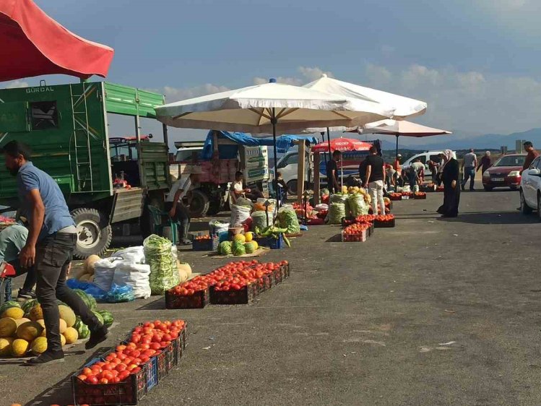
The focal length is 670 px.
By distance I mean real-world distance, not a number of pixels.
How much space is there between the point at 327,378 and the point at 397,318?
210 cm

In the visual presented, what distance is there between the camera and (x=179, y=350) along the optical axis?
604cm

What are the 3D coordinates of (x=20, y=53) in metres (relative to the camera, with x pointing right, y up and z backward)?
(-1.80, 1.08, -4.96)

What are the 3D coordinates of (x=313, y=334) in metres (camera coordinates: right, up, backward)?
(0.43, -1.31, -6.67)

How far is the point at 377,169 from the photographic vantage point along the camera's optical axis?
58.1 feet

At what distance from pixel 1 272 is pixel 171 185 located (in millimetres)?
8642

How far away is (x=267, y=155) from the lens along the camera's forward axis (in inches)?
949

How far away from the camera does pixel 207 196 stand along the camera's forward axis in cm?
2146

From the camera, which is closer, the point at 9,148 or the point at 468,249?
the point at 9,148

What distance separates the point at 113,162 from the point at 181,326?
10.7m

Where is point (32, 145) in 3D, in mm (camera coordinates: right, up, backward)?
(-4806, 1163, -13902)

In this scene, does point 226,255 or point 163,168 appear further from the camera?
point 163,168

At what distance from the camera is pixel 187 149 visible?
24.5 meters

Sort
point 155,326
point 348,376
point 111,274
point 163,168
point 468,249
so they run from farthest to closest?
point 163,168
point 468,249
point 111,274
point 155,326
point 348,376

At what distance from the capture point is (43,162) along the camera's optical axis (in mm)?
13867

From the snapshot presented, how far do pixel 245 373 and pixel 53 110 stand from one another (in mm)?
9871

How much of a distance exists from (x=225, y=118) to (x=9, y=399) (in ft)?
41.8

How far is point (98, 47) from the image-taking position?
5035mm

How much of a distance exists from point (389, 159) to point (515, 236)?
1903 inches

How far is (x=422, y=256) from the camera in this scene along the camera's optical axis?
462 inches

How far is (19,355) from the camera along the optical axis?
6.49m

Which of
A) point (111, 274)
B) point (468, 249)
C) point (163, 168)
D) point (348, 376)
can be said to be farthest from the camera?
point (163, 168)

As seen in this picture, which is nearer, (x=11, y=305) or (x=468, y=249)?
(x=11, y=305)
